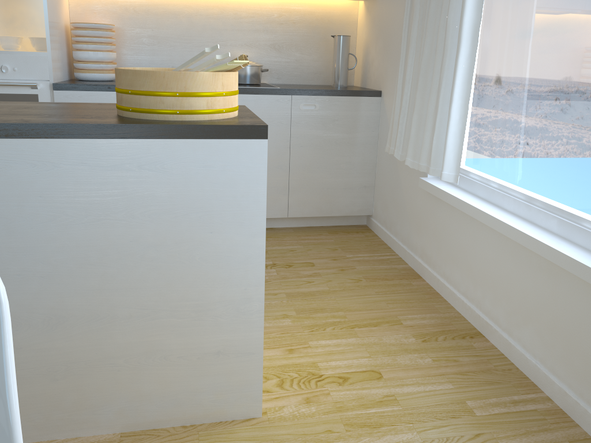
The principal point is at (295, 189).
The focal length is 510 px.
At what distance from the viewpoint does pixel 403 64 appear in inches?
112

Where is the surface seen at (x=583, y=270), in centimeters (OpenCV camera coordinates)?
(90, 25, 159)

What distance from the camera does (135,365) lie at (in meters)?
1.52

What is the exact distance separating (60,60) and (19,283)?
2.13 meters

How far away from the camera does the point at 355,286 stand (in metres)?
2.65

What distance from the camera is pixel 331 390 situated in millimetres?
1804

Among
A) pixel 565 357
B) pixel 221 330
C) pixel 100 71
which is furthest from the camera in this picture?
pixel 100 71

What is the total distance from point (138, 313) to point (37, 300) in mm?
273

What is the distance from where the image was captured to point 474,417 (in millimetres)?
1693

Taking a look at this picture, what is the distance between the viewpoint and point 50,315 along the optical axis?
1.43m

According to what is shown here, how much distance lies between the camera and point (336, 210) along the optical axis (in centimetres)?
349

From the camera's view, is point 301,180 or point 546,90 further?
point 301,180

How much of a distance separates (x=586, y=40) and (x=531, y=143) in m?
0.44

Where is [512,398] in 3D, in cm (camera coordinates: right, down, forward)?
(76, 74, 180)

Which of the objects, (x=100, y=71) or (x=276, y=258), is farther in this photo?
(x=100, y=71)

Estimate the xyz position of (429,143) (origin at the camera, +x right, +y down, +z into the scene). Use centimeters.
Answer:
(64, -22, 245)

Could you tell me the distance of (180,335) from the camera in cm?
153

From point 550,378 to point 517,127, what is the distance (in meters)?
0.98

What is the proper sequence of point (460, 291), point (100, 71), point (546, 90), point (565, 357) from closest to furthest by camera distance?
1. point (565, 357)
2. point (546, 90)
3. point (460, 291)
4. point (100, 71)

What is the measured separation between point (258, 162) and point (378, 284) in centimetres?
147

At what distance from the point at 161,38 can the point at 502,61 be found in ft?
7.58

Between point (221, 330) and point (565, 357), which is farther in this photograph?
point (565, 357)

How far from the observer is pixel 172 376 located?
156 centimetres
